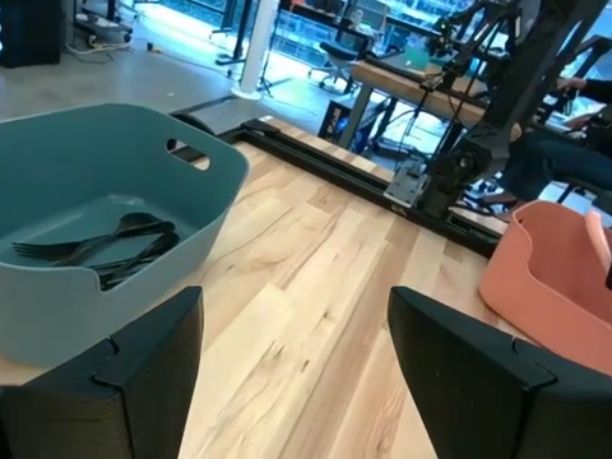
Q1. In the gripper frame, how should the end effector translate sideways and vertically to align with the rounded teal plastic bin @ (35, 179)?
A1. Go 9.0 inches left and 1.2 inches down.

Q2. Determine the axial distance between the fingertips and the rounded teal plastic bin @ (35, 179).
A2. Around 11.6 inches forward.

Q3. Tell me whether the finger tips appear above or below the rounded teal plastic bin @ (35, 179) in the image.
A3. The finger tips appear below the rounded teal plastic bin @ (35, 179) in the image.

